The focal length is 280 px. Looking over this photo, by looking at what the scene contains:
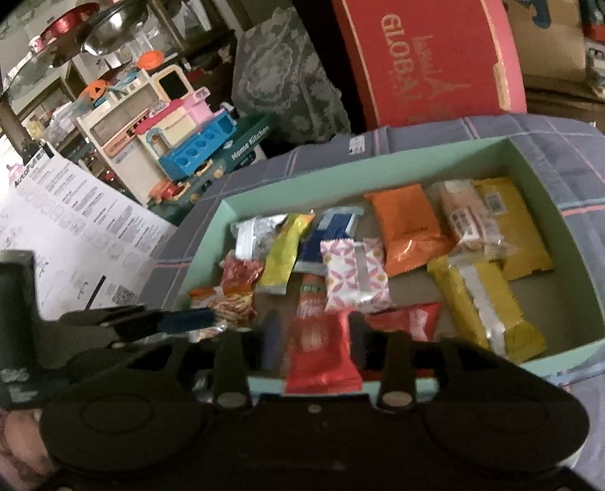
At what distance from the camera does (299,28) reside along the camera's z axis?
0.734 metres

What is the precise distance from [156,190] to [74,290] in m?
0.486

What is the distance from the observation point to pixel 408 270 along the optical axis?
0.829 ft

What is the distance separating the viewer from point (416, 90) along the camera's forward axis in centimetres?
44.6

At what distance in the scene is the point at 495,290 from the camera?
0.183 meters

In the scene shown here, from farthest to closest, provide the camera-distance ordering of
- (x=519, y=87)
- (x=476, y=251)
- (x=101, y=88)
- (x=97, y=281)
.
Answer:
(x=101, y=88)
(x=97, y=281)
(x=519, y=87)
(x=476, y=251)

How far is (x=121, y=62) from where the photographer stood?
5.009 feet

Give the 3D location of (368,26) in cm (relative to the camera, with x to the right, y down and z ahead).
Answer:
(10.6, -42.5, 40.6)

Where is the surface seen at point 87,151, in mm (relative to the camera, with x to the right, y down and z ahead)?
(-677, -292, 599)

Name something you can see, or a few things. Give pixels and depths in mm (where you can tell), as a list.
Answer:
- printed sheet [76,234]: 466 mm
- red packet [320,355]

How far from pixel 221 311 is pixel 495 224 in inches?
10.06

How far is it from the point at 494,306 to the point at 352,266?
0.130 m

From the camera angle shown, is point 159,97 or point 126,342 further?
point 159,97

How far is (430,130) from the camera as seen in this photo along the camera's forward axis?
1.296ft

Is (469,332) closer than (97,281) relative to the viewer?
Yes

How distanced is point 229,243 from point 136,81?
0.784 metres

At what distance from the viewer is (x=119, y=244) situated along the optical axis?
1.739ft

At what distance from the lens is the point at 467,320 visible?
0.600 ft
